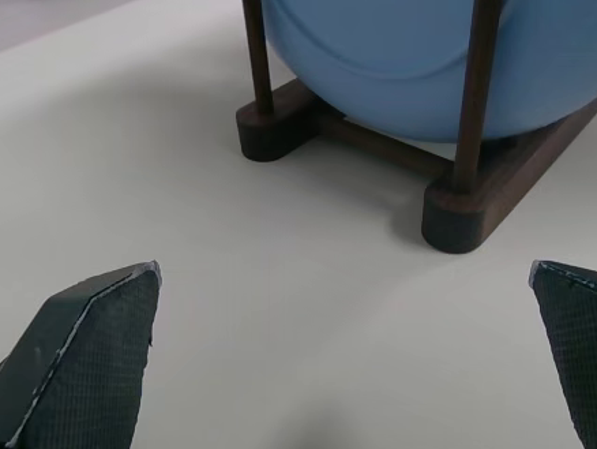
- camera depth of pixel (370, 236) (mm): 206
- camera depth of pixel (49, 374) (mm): 62
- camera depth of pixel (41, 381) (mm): 61
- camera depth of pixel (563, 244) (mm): 196
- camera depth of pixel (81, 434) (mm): 67
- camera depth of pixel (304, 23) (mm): 214
